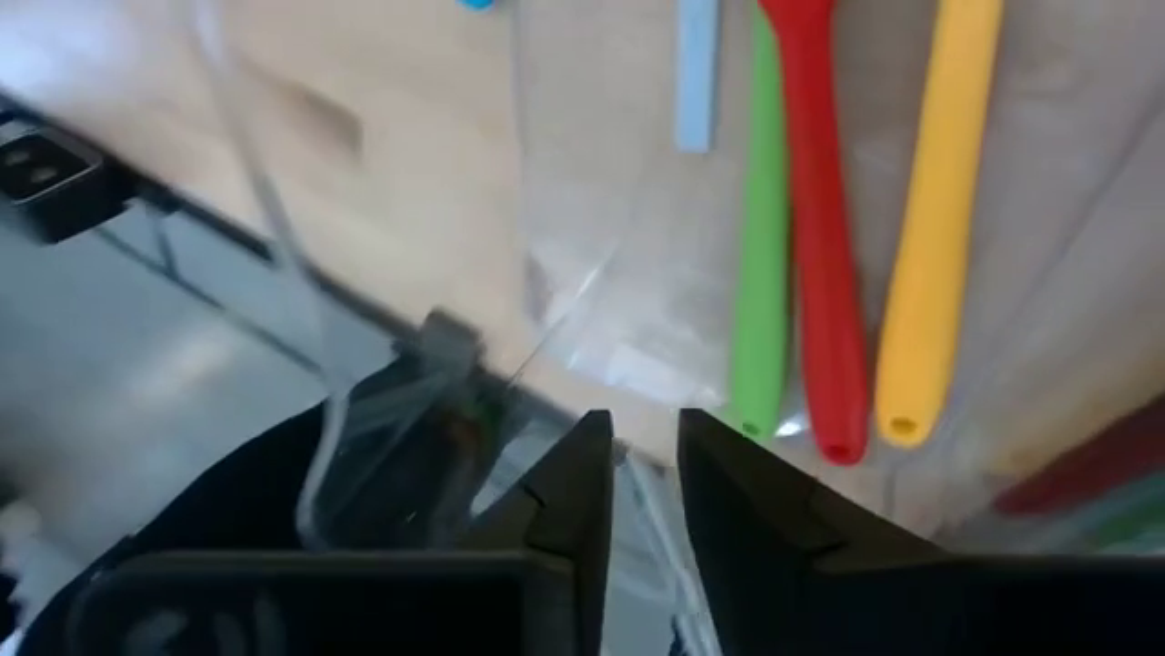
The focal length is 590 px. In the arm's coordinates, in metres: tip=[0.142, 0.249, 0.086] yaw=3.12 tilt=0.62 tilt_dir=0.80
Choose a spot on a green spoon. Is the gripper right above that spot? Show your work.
Green spoon: pixel (761, 288)
Where the gripper would land: (755, 207)
Offset right in the image ≈ 0.008 m
Offset up in the image ≈ -0.025 m
Image right, in the arm's axes = (cos(yaw), sin(yaw)) = (cos(3.12), sin(3.12)) = (-1.000, 0.022)
Image up, in the arm's axes = (-sin(yaw), cos(yaw)) = (-0.022, -1.000)
Move = offset right × image right + offset up × image up = 0.008 × (-1.000, 0.022) + (-0.025) × (-0.022, -1.000) = (-0.007, 0.025) m
Goal = tip + move = (0.142, 0.249) + (-0.007, 0.025) = (0.135, 0.274) m
Distance to move = √((-0.007)² + 0.025²) = 0.026 m
Lined up (within 0.02 m)? 0.026 ≥ 0.02, so no
